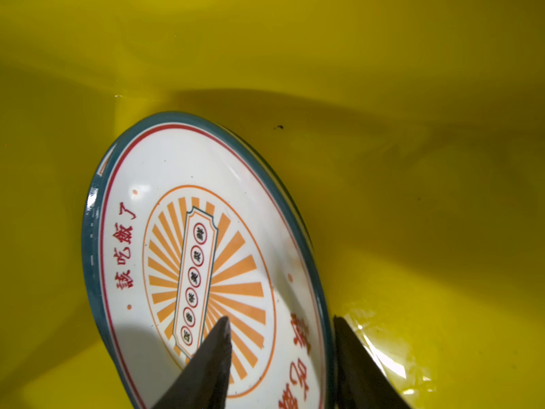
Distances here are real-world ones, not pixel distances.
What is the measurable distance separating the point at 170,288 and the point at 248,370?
0.07m

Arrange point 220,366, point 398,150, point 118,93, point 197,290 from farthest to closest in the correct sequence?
1. point 118,93
2. point 197,290
3. point 398,150
4. point 220,366

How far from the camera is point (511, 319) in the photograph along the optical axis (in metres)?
0.10

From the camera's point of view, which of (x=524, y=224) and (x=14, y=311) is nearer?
(x=524, y=224)

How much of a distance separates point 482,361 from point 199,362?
0.417ft

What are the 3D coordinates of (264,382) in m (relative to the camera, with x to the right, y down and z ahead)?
(-0.004, 0.085, 0.119)

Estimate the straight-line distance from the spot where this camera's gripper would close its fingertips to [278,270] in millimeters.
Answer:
23

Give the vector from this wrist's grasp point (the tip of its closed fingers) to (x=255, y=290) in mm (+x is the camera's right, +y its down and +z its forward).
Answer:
(-12, -7, 23)

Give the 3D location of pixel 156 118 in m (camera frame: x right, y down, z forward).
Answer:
(-0.062, -0.043, 0.125)

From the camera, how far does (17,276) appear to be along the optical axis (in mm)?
158

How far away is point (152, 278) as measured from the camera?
0.560 feet

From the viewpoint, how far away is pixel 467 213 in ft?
0.33

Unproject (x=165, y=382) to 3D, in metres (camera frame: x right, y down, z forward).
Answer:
(-0.075, 0.117, 0.167)

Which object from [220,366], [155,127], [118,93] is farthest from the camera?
[118,93]

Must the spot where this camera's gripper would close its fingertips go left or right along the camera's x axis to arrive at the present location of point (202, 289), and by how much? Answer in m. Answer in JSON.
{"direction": "left", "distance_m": 0.046}

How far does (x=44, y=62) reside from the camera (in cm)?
13.3

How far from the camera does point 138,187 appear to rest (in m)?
0.16

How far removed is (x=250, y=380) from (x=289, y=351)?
0.126 feet

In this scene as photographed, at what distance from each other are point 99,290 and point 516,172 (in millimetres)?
267

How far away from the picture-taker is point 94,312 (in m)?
0.19

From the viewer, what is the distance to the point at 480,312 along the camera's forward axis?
0.336 feet

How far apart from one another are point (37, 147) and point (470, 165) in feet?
0.79

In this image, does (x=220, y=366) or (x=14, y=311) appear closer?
(x=220, y=366)

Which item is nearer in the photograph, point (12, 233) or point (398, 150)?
point (398, 150)

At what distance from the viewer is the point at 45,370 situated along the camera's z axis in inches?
6.95

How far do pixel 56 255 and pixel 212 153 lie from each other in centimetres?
15.3

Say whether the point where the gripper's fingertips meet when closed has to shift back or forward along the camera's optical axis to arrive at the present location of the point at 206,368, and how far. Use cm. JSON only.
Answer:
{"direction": "back", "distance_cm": 2.7}
